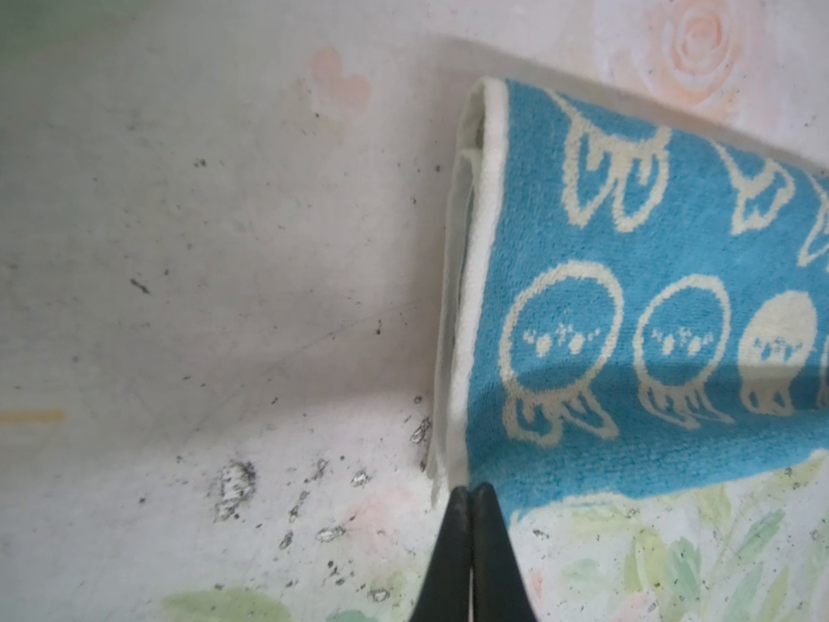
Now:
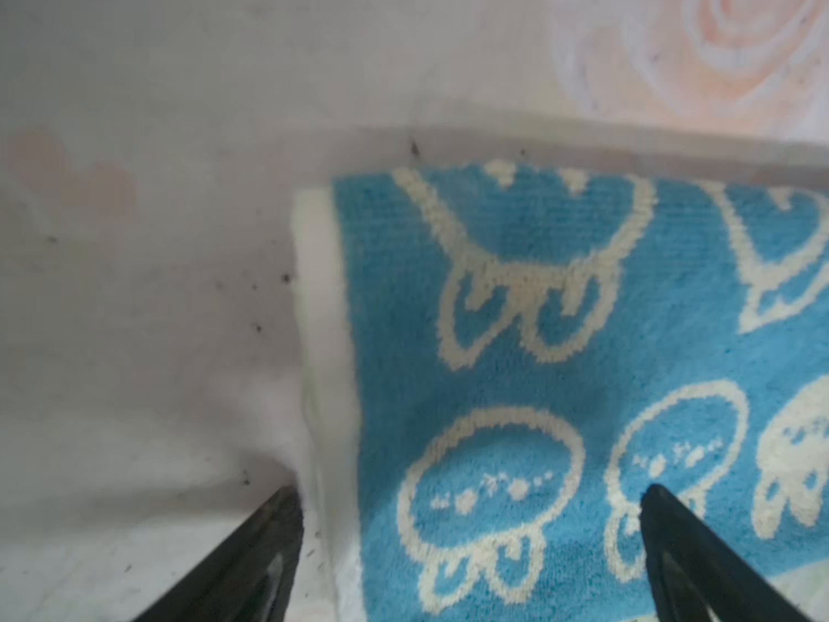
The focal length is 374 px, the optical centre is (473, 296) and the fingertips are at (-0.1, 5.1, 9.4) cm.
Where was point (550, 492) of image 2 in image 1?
[596, 349]
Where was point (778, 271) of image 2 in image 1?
[752, 184]
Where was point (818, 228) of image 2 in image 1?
[766, 163]
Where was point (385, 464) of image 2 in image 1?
[504, 284]
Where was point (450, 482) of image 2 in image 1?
[539, 320]
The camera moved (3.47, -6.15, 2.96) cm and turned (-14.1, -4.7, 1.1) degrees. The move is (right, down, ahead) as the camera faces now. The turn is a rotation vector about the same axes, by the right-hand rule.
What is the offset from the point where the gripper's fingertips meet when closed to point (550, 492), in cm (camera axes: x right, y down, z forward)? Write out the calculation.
Same point in image 1: (596, 349)
Lens distortion: small
Without the rotation = (596, 349) rotated by (14.1, 4.7, -1.1) degrees = (631, 254)
Shift in y = 254 - 492 = -238 px
Pixels from centre = 254 - 296 = -42 px
Depth = (focal length * move down - pixels from centre * move ahead) / shift = (374 * (-6.15) - (-42) * 2.96) / (-238) = (-2300.1 - (-124.32)) / (-238) = -2175.78 / (-238) = 9.1 cm
Right of the camera ~ 1.9 cm
Down from the camera ~ 4.5 cm
From the fingertips = (right, down, depth) - fingertips = (1.9, 4.5, 9.1) - (-0.1, 5.1, 9.4) = (2.0, -0.6, -0.3) cm
Between the fingers? yes
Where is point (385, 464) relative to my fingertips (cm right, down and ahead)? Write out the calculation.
Same point in image 1: (504, 284)
Lens distortion: small
Without the rotation = (504, 284) rotated by (14.1, 4.7, -1.1) degrees = (536, 188)
Shift in y = 188 - 464 = -276 px
Pixels from centre = 188 - 296 = -108 px
Depth = (focal length * move down - pixels from centre * move ahead) / shift = (374 * (-6.15) - (-108) * 2.96) / (-276) = (-2300.1 - (-319.68)) / (-276) = -1980.42 / (-276) = 7.2 cm
Right of the camera ~ -1.7 cm
Down from the camera ~ 3.0 cm
From the fingertips = (right, down, depth) - fingertips = (-1.7, 3.0, 7.2) - (-0.1, 5.1, 9.4) = (-1.6, -2.1, -2.2) cm
Between the fingers? no
